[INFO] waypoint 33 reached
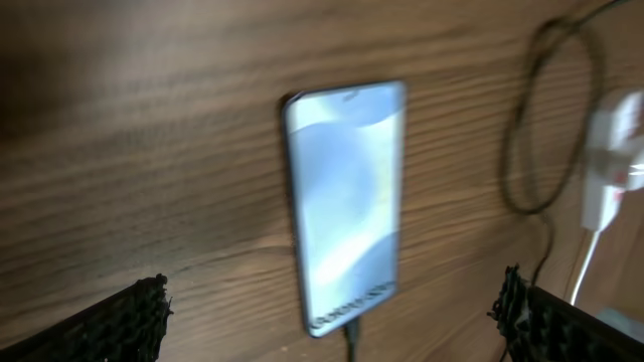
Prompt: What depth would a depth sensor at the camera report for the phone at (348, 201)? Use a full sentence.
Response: Seen from the camera, the phone at (348, 201) lies at a depth of 19.2 centimetres.

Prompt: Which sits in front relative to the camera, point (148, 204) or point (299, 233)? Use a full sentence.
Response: In this photo, of point (148, 204) and point (299, 233), the one closer to the camera is point (148, 204).

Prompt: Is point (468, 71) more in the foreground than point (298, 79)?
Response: No

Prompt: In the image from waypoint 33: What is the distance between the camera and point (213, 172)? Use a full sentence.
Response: As far as I can tell, point (213, 172) is 15.0 centimetres from the camera.

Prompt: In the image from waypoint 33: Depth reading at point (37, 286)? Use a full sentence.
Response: Point (37, 286) lies at roughly 12.5 centimetres from the camera.

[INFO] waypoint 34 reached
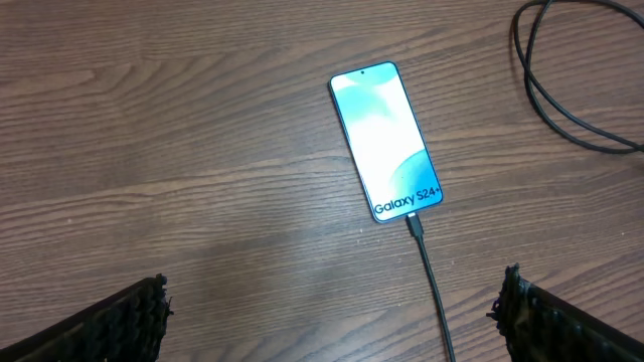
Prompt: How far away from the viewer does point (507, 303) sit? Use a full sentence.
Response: The z-distance from the camera to point (507, 303) is 9.1 centimetres.

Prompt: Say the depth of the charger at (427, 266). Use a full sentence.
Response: As far as I can tell, the charger at (427, 266) is 32.2 centimetres from the camera.

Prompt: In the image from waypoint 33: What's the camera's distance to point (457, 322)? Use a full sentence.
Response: Along the camera's viewing axis, point (457, 322) is 34.5 centimetres out.

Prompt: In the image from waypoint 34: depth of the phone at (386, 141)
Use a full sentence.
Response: Along the camera's viewing axis, the phone at (386, 141) is 33.1 centimetres out.

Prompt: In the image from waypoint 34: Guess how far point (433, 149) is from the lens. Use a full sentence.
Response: The scene depth at point (433, 149) is 34.3 centimetres.

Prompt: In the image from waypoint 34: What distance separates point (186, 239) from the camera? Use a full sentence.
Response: Measured from the camera, point (186, 239) is 30.7 centimetres away.

